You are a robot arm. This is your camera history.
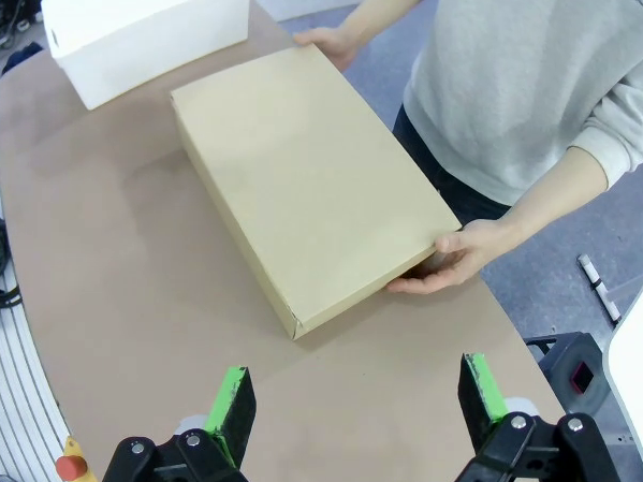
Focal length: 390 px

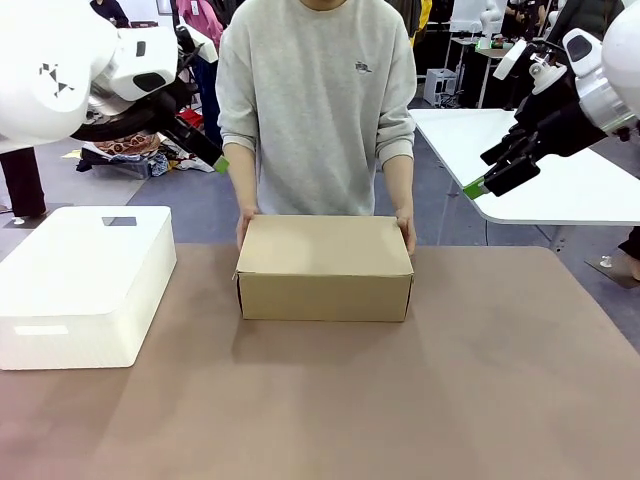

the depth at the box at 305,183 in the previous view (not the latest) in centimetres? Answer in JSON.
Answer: {"value_cm": 41.7}
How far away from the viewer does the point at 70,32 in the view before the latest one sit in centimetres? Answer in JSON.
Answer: {"value_cm": 57.6}
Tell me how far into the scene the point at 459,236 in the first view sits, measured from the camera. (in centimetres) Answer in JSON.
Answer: {"value_cm": 41.1}
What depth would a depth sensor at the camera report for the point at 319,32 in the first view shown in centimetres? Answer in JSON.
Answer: {"value_cm": 51.0}
